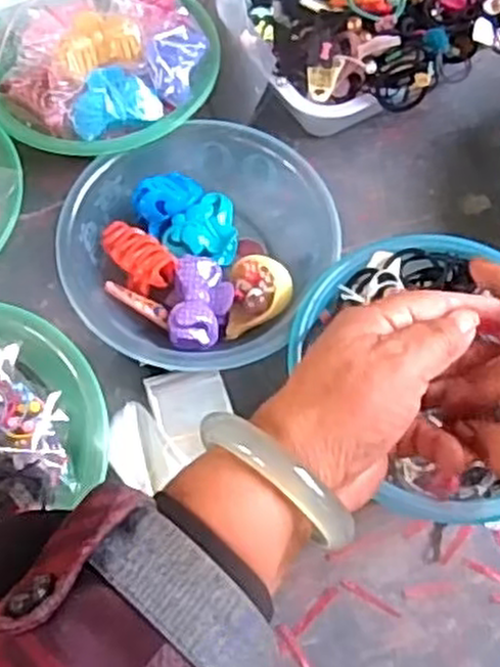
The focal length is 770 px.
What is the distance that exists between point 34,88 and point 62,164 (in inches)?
3.14

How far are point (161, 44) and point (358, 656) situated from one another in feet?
1.985

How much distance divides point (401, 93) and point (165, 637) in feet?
1.854

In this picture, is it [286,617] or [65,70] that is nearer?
[65,70]

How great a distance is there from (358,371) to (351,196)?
47.7 centimetres

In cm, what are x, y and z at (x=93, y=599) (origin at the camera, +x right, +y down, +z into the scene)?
(-5.6, 9.3, 28.1)

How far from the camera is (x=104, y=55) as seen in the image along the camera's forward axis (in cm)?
68.5

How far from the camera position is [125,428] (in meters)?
0.652

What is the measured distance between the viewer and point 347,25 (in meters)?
0.691

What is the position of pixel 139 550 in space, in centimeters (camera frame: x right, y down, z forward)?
(-4.1, 7.9, 29.1)

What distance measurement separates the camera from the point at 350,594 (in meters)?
0.795

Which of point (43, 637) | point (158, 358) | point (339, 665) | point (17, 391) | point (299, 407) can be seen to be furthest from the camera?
point (339, 665)

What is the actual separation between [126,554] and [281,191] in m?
0.479

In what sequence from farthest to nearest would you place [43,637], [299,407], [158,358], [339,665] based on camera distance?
[339,665] → [158,358] → [299,407] → [43,637]

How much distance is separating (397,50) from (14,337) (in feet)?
1.406

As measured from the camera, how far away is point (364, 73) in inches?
27.37

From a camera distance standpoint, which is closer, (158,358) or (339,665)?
(158,358)

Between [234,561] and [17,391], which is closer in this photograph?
[234,561]

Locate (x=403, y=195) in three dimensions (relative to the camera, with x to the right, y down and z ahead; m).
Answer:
(0.151, -0.137, 0.760)

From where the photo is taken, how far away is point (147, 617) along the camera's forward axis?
27.9 cm

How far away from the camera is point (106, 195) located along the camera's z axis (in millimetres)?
695

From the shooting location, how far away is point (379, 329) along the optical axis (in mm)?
337

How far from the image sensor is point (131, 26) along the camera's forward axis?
68.2cm
